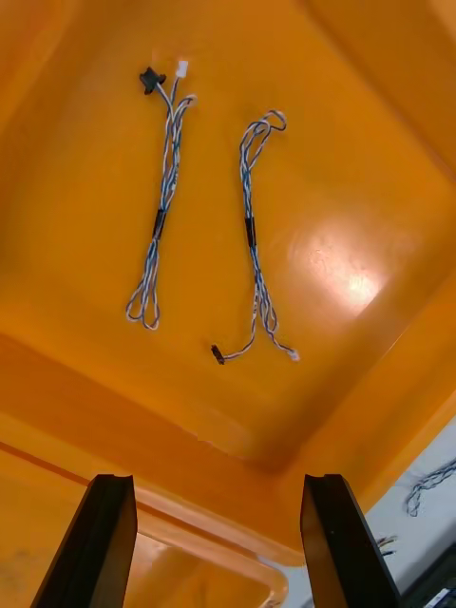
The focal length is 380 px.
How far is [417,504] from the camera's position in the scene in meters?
0.372

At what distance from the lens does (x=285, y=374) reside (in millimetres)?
288

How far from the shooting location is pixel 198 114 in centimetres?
22.1

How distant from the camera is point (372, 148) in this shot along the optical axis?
0.814ft

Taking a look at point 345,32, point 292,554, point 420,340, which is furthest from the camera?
point 420,340

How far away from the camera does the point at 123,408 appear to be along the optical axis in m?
0.258

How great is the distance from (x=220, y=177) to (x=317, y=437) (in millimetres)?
221

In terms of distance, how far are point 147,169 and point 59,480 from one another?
0.607ft

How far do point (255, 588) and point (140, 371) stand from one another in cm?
18.7

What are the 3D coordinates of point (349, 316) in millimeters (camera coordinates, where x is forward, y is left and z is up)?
(284, -98, -10)

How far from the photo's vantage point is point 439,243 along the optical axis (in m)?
0.281

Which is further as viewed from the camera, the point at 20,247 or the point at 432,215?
the point at 432,215

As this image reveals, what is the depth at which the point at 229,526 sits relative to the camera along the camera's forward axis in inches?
9.38

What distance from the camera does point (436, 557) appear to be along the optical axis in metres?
0.405

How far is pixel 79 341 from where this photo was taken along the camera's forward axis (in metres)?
0.248

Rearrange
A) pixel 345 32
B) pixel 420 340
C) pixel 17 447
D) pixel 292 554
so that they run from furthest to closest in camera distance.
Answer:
pixel 420 340, pixel 292 554, pixel 345 32, pixel 17 447

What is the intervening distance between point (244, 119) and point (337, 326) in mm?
160

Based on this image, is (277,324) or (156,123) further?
(277,324)

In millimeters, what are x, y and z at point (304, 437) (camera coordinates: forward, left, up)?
(312, -70, -111)

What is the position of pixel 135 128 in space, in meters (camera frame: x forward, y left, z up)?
(0.217, 0.049, 0.102)

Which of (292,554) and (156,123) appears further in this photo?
(292,554)

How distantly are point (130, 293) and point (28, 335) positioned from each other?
0.232ft

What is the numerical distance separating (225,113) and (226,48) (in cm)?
3.4
